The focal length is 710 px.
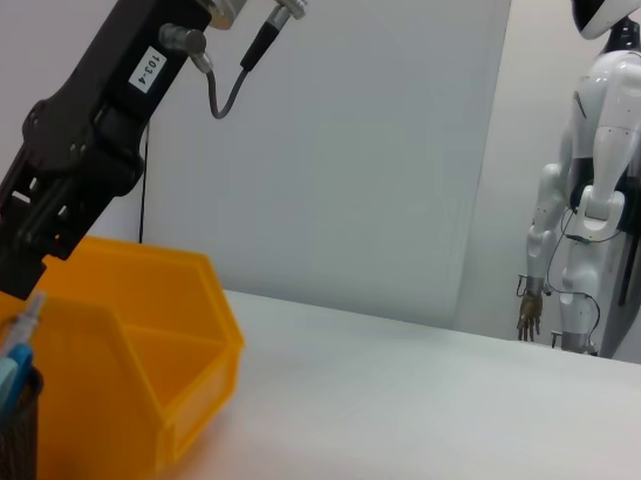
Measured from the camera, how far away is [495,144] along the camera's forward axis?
8.474ft

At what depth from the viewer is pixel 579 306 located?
5.858ft

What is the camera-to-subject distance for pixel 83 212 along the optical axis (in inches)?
14.14

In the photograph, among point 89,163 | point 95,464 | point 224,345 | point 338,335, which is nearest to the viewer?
point 89,163

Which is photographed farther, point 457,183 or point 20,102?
point 457,183

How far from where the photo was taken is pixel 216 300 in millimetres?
499

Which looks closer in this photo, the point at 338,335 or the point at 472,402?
the point at 472,402

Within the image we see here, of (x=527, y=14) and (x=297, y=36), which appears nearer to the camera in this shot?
(x=297, y=36)

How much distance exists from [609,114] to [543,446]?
1399 millimetres

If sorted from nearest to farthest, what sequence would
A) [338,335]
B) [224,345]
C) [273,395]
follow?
[224,345]
[273,395]
[338,335]

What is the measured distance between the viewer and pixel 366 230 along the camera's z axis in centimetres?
81.5

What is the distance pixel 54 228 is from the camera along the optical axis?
35.4cm

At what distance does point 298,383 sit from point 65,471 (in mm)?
226

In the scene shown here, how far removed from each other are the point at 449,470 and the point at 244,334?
276mm

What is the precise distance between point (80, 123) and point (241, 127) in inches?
19.17

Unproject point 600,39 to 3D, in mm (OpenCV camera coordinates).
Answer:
(944, -678, 2443)

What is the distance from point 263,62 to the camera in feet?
2.635

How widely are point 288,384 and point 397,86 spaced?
36.2cm

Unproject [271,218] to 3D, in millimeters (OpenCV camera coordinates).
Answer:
(-58, -26, 838)

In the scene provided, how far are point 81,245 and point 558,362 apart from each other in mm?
478

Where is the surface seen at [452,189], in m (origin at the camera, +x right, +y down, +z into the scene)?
(0.146, -0.056, 0.787)

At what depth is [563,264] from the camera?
194.4 centimetres

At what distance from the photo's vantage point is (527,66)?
250.9 cm
